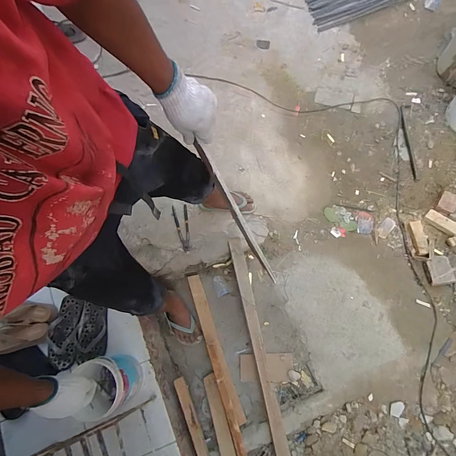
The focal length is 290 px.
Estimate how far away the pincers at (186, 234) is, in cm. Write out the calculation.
Opposite edges: (183, 205), (189, 251)
True size: about 20.2 cm
Size in the image = sqrt((189 - 183)^2 + (251 - 205)^2) = 46 px
Distance = focal length * true size / size in the image = 290 * 20.2 / 46 = 127.3 cm
